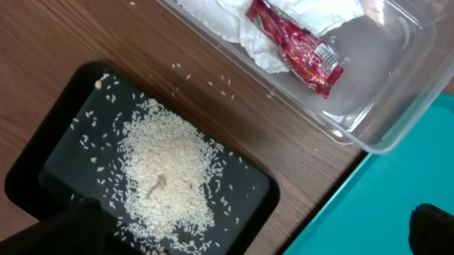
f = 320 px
Camera view: the black tray at x=53, y=175 left or right of the gripper?
=> Left
Depth estimate for the black tray at x=53, y=175, please.
=> Approximately 0.392 metres
